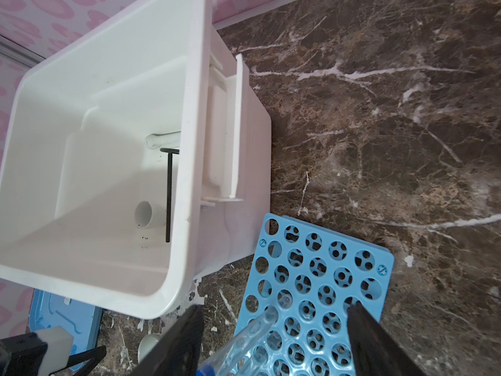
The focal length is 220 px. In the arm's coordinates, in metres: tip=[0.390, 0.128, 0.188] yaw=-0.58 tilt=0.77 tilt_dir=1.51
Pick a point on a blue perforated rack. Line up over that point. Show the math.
Blue perforated rack: pixel (315, 264)
Going straight down, the gripper lands at: (326, 273)
Gap right in the picture ≈ -0.011 m
Gap up in the picture ≈ 0.007 m
Picture right, in the arm's axes = (cos(yaw), sin(yaw)) = (cos(-0.58), sin(-0.58)) = (0.836, -0.548)
Picture up, in the arm's axes = (-sin(yaw), cos(yaw)) = (0.548, 0.836)
Move = gap right × picture right + gap up × picture up = -0.011 × (0.836, -0.548) + 0.007 × (0.548, 0.836) = (-0.005, 0.012) m
Target = tip + move = (0.390, 0.128) + (-0.005, 0.012) = (0.385, 0.140) m
Distance to move = √((-0.005)² + 0.012²) = 0.013 m
Already lined up (within 0.02 m)? 0.013 < 0.02, so yes
